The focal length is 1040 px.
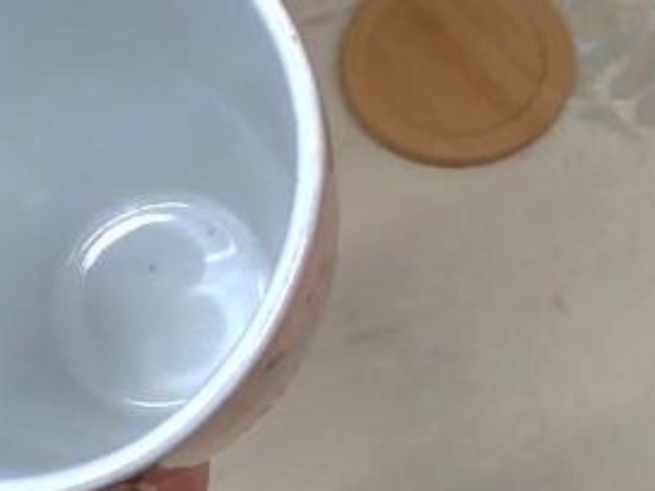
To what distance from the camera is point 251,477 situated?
37.3 cm

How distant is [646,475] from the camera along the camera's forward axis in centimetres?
37.8

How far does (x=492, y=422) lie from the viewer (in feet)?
1.26

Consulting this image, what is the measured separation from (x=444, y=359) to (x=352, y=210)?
6.9cm

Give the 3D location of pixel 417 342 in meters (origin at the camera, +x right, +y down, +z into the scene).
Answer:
(0.032, 0.037, 0.395)

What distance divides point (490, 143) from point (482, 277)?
0.176ft

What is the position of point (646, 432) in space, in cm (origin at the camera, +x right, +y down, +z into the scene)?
(11.0, 6.7, 38.4)

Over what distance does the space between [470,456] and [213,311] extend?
9.08 inches

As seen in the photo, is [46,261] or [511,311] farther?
[511,311]

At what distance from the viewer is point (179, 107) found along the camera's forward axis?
154mm

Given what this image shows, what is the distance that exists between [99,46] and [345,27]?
0.31 meters

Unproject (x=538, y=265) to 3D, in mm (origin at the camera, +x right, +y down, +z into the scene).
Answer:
(76, 9, 408)

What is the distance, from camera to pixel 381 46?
0.44m

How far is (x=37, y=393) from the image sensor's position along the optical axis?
156 millimetres

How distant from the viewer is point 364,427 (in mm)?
382

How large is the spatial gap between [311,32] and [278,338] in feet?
1.15

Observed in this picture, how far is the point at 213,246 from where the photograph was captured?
0.563 ft

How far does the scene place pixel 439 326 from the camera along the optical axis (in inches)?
15.67

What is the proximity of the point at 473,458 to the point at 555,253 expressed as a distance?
0.278 ft
